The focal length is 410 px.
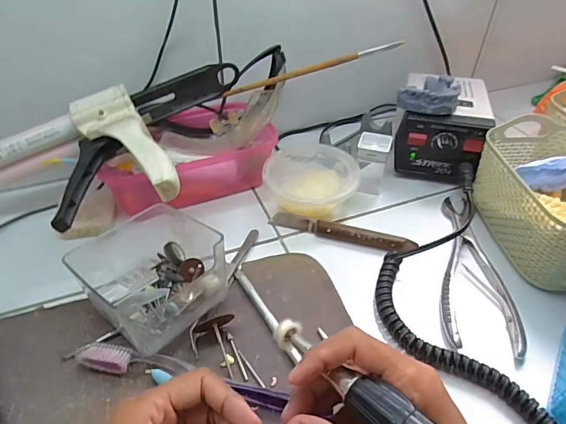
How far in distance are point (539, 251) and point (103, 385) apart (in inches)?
14.51

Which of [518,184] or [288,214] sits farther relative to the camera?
[288,214]

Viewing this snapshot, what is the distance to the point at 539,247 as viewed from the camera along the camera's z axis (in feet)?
1.146

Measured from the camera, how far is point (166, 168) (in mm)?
341

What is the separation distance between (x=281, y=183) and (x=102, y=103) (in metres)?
0.194

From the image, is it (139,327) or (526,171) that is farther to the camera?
(526,171)

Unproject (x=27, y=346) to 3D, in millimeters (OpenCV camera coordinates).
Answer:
(-205, 108, 327)

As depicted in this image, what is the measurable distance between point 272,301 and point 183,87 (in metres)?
0.241

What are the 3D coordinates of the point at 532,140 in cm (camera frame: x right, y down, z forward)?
(27.5, -7.9, 45.1)

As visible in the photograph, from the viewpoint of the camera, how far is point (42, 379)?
0.307m

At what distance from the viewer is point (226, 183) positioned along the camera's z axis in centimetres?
46.0

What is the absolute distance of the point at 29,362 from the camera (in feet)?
1.041

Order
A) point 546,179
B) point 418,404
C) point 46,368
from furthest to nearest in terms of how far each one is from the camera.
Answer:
point 546,179
point 46,368
point 418,404

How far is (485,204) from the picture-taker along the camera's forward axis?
1.420 ft

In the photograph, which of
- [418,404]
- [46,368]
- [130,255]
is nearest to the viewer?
[418,404]

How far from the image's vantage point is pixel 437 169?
0.482m

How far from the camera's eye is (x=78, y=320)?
0.345m

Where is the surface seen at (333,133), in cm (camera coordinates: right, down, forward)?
(7.1, -11.0, 57.5)

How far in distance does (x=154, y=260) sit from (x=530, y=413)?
318mm

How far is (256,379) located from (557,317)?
264 mm

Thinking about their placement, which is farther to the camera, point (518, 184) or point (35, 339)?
point (518, 184)

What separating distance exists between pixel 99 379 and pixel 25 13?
1.238 feet

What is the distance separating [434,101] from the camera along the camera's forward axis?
44.1 centimetres
